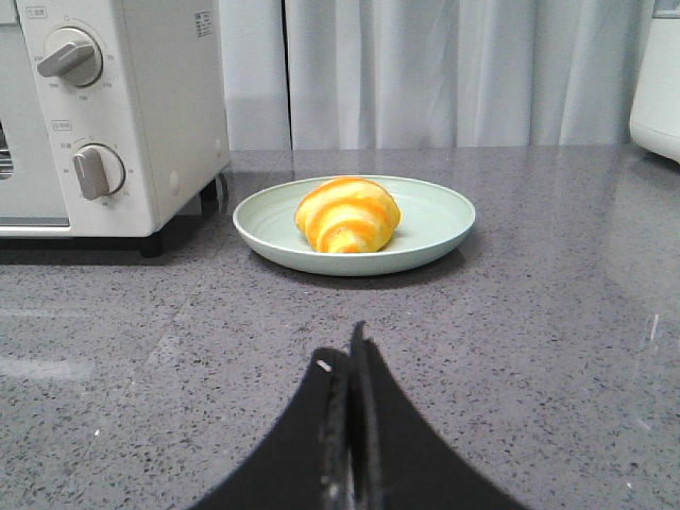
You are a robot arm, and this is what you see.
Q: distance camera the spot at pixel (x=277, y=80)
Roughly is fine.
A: 73 cm
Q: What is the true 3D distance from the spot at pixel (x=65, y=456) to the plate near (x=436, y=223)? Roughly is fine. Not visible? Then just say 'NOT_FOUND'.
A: 32 cm
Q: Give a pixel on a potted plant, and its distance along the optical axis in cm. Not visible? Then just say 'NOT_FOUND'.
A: NOT_FOUND
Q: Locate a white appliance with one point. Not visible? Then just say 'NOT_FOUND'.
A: (x=658, y=85)
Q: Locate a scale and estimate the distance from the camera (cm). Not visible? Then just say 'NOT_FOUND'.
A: NOT_FOUND
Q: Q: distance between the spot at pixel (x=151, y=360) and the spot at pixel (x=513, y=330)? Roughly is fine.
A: 21 cm
